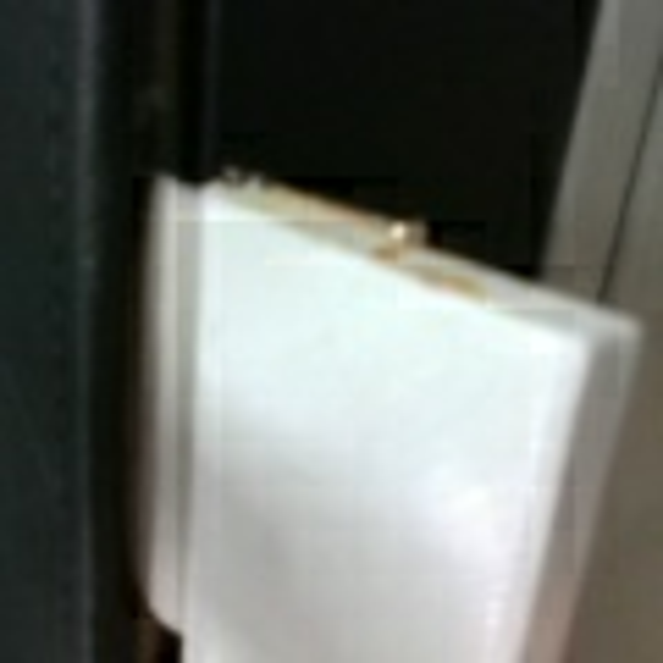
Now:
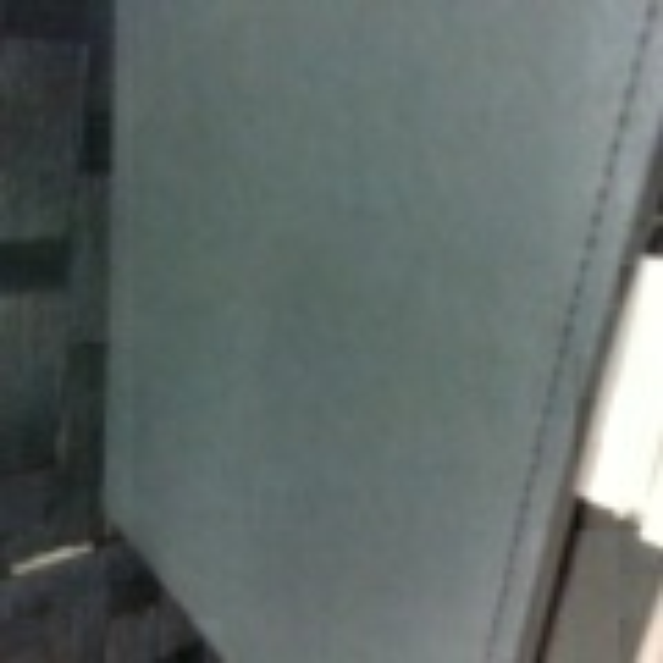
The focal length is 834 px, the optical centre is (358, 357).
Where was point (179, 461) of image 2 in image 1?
out of view
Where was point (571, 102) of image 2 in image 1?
out of view
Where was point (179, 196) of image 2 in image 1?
out of view
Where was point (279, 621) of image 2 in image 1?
out of view
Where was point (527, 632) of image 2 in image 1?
out of view
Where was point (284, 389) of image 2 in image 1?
out of view
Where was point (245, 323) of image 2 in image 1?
out of view
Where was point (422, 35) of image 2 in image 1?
out of view
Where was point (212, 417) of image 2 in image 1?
out of view
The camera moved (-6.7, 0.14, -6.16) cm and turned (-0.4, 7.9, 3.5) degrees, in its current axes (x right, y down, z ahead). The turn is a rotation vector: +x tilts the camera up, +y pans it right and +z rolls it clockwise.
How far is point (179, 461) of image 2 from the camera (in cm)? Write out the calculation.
Match in image 1: out of view, so can't triangulate
Depth ≈ 24.2 cm
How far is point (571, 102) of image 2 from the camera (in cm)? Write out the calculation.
Match in image 1: out of view, so can't triangulate
Depth ≈ 12.3 cm
